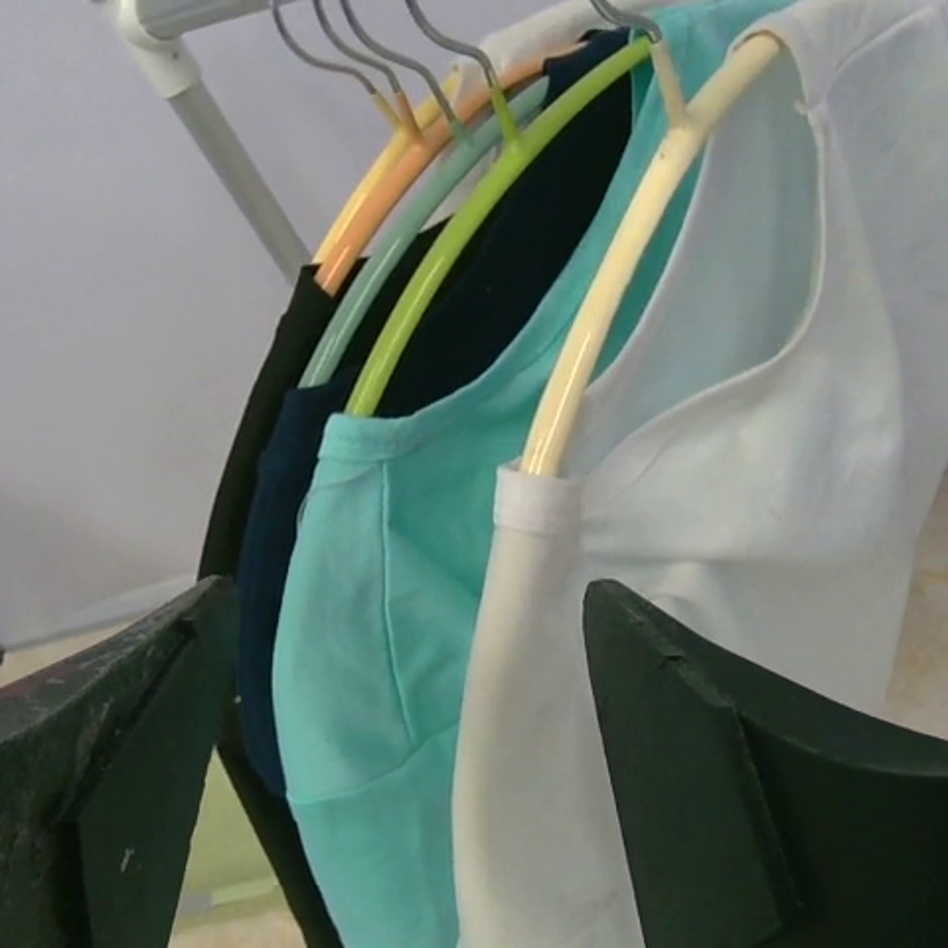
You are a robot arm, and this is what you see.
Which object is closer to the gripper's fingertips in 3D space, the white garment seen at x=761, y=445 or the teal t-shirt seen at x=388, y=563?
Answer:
the teal t-shirt
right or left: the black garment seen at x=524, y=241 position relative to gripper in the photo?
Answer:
right
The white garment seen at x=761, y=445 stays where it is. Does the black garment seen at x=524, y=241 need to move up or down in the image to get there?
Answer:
down
